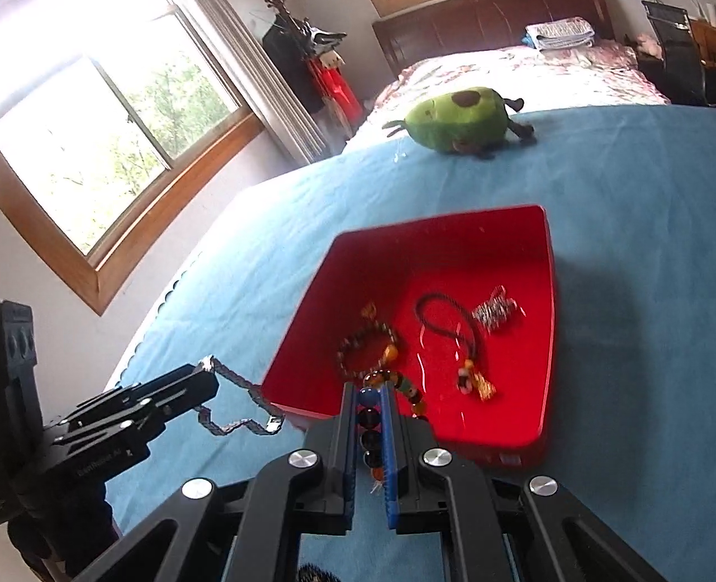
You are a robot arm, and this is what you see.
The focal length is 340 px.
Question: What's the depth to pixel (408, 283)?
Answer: 0.408m, roughly.

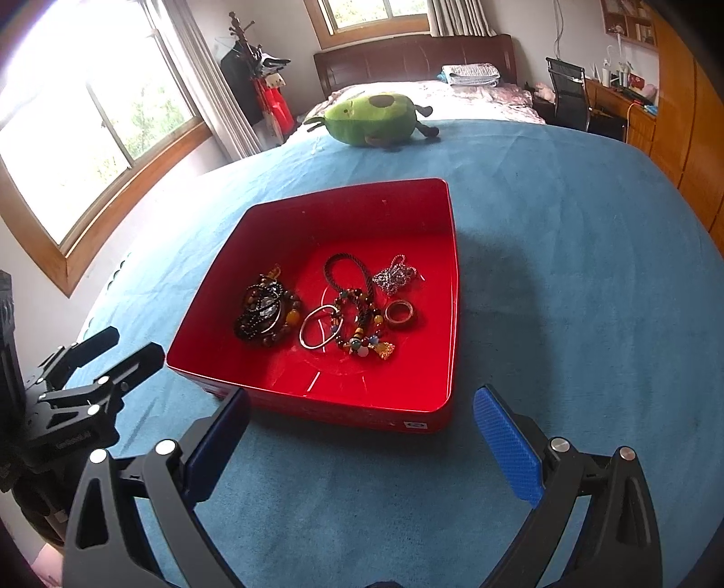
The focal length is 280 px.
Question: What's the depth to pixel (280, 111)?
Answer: 1.783m, roughly.

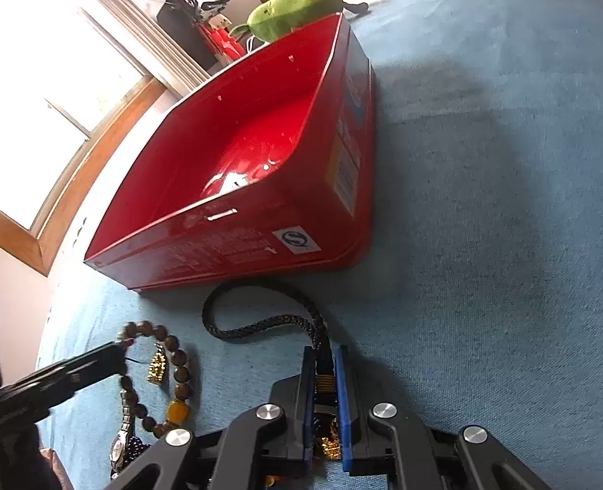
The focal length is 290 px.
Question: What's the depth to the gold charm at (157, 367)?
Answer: 0.185m, roughly.

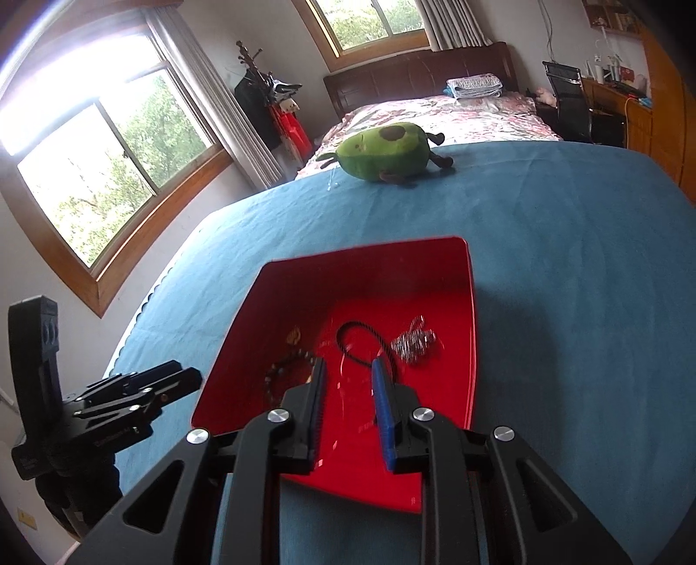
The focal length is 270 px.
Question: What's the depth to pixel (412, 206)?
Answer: 0.405m, roughly.

